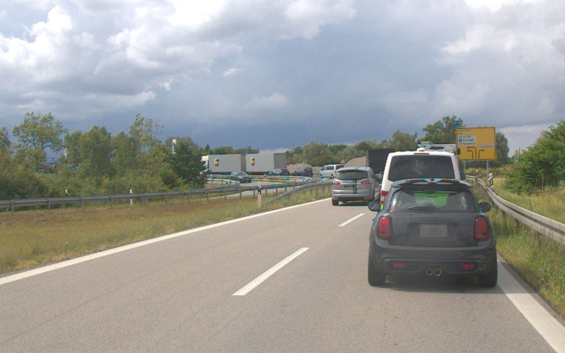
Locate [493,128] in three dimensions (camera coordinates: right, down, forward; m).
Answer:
(21.77, -4.72, 77.18)

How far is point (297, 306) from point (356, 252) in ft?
19.2

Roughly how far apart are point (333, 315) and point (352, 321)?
1.14 ft

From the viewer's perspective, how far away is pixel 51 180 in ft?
219

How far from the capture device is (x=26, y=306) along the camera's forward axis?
907 cm

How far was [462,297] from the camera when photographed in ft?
30.5

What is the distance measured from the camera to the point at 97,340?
7.10m

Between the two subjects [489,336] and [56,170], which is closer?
[489,336]

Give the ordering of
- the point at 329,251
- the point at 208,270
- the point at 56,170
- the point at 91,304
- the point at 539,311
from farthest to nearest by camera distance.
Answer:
the point at 56,170 > the point at 329,251 > the point at 208,270 > the point at 91,304 > the point at 539,311

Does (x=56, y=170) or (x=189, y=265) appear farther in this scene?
(x=56, y=170)

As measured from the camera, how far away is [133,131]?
79.9 m

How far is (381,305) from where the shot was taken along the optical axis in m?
8.78

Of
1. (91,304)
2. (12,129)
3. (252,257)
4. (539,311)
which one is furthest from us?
(12,129)

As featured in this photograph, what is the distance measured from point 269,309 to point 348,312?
3.06 feet

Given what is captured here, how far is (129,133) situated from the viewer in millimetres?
80251

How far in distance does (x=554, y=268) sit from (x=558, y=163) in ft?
147

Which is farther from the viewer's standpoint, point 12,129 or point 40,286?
point 12,129

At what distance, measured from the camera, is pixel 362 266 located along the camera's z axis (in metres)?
12.3

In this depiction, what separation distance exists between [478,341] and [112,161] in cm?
7523

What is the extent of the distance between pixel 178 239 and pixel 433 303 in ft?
31.7

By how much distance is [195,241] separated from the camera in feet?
56.0

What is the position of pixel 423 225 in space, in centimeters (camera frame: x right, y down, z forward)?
(185, 61, 991)

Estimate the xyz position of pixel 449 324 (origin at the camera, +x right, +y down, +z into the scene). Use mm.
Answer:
(1682, 1424, 7602)
